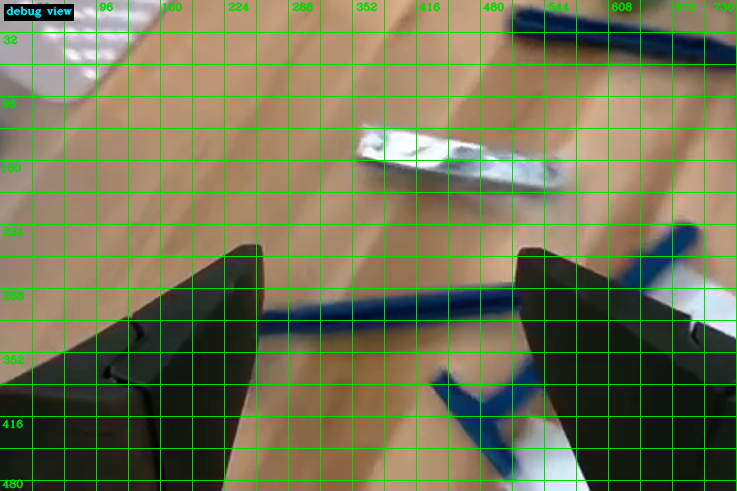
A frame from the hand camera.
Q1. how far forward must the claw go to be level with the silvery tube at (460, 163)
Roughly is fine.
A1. roughly 11 centimeters

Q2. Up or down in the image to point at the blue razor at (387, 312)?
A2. down

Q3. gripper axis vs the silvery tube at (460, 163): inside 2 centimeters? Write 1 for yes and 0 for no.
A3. 0

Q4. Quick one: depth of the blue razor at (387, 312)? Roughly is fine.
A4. roughly 21 centimeters

